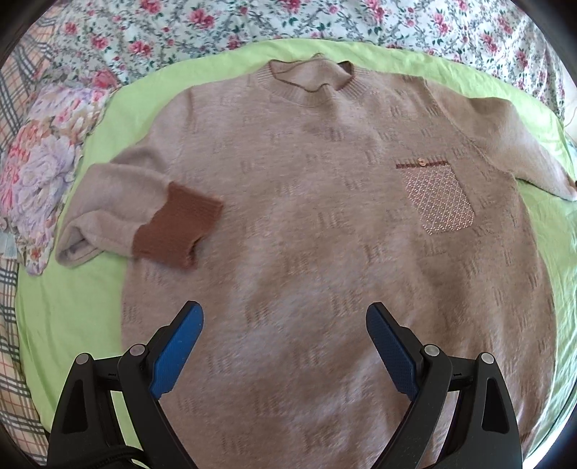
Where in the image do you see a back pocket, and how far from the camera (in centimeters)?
The camera can't see the back pocket from here.
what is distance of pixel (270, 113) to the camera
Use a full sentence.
Relative to the camera, pixel (270, 113) sits at a depth of 24.3 centimetres.
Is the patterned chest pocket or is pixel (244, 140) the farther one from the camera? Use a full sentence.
Comparing the patterned chest pocket with pixel (244, 140), the object at greater depth is pixel (244, 140).
